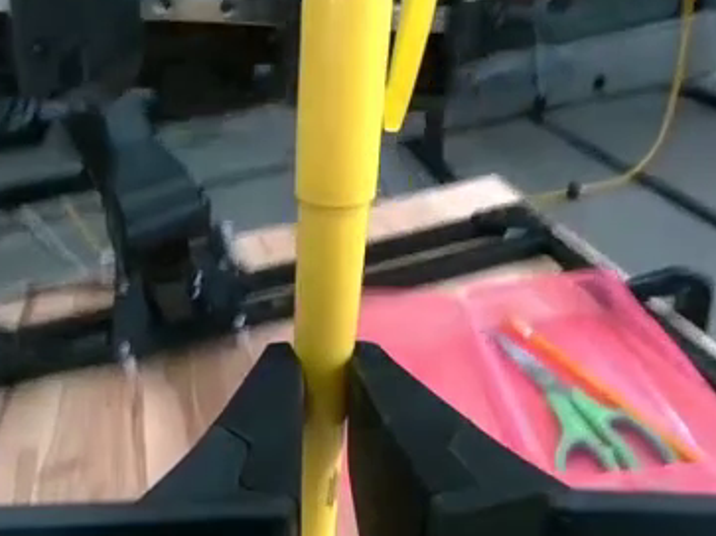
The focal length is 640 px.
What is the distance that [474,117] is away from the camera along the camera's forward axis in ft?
11.096

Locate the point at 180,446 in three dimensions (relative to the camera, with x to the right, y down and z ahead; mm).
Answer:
(-140, 141, 490)

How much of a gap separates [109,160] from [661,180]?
2.546m

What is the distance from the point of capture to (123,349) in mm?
557

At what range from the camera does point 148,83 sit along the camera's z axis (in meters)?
0.192

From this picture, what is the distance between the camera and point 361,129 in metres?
0.085

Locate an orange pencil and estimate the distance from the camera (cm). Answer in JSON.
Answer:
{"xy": [569, 361], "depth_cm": 53.4}

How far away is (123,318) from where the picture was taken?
0.575 m

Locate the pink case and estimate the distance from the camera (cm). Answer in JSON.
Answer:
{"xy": [588, 402], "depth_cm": 49.4}

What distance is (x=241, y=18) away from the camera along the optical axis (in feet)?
0.584

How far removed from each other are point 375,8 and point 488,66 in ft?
12.832

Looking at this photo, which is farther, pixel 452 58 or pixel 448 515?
pixel 452 58

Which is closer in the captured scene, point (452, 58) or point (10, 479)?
point (452, 58)

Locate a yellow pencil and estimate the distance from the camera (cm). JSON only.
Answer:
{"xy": [338, 87], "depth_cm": 8.1}

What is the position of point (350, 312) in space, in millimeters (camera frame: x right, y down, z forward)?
(-2, 7, 98)

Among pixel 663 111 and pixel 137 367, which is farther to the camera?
pixel 663 111

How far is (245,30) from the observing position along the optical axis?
0.182 m

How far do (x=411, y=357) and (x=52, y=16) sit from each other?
432 millimetres

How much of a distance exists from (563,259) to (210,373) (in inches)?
14.07

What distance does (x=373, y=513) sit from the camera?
8.9cm
